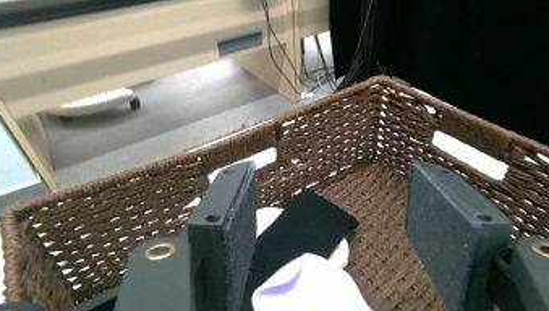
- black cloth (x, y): [303, 225]
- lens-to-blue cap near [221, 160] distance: not in frame
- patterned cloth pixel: patterned cloth not visible
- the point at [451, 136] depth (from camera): 0.36 m
